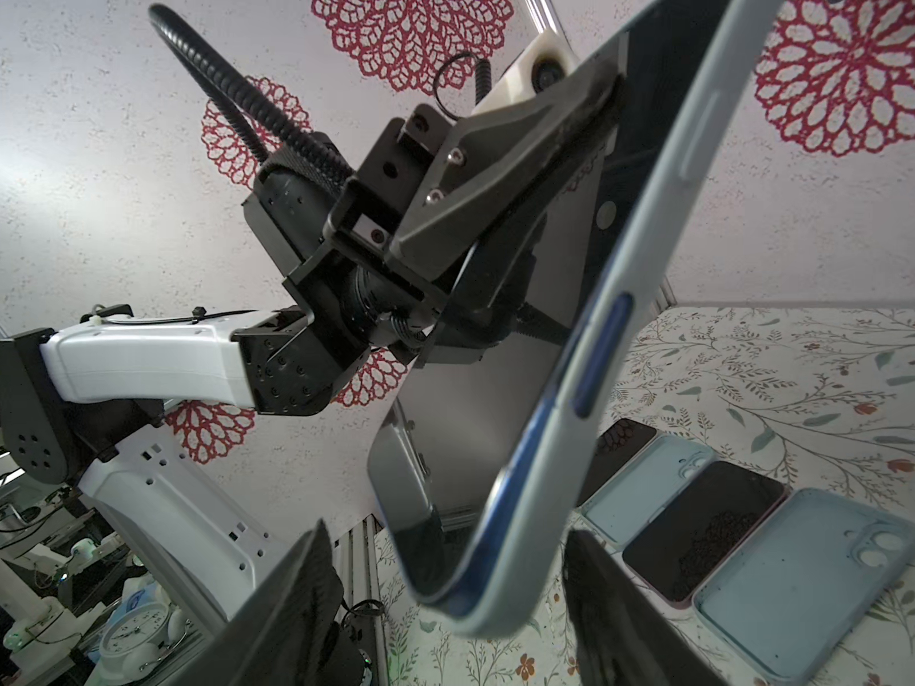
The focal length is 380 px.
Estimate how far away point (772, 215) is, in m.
0.570
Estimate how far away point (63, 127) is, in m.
0.563
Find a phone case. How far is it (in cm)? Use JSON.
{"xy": [808, 573], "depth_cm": 28.8}
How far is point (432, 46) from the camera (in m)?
0.686
